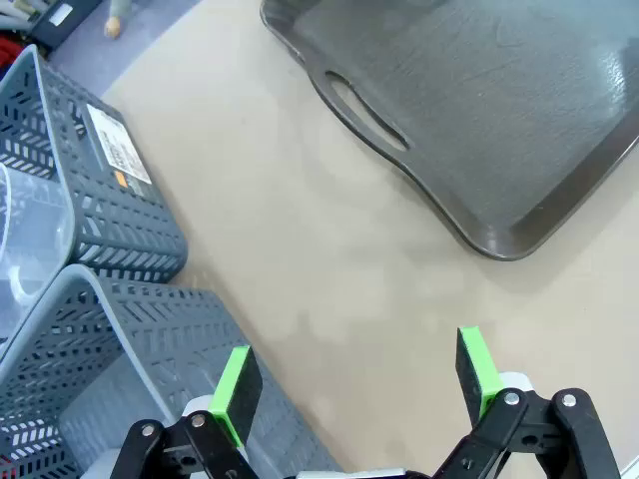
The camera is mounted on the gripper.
viewer distance to the tan counter at (301, 250): 26 centimetres
depth of point (107, 64): 159 centimetres
camera range to point (292, 151): 27 centimetres
